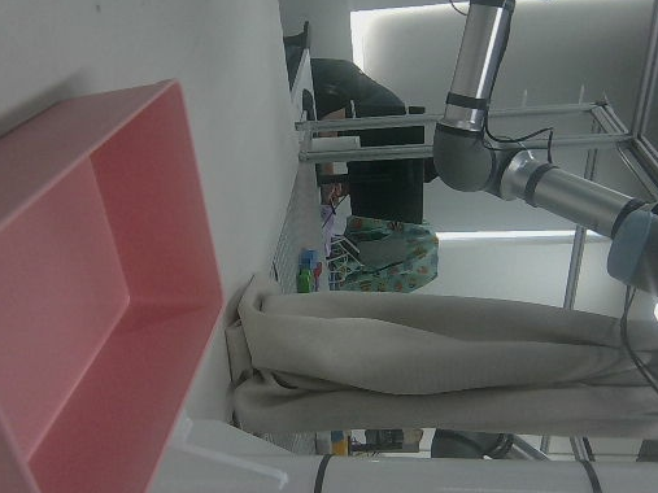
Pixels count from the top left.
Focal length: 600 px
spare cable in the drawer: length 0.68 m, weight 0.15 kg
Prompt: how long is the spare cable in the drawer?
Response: the spare cable is 0.68 m long.

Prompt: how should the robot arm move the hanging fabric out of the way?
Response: pinch a loose fold and pull it aside slowly so it doesn't snag on anything.

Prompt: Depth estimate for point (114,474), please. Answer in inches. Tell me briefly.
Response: Approximately 17.0 in.

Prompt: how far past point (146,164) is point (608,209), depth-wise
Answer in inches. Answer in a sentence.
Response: Point (608,209) is farther by 21.9 in.

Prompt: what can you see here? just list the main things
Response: pink box, robot arm, draped cloth, metal frame, white table

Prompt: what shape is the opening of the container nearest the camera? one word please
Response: rectangular

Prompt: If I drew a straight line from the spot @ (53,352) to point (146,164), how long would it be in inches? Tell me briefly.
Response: Just about 7.2 in.

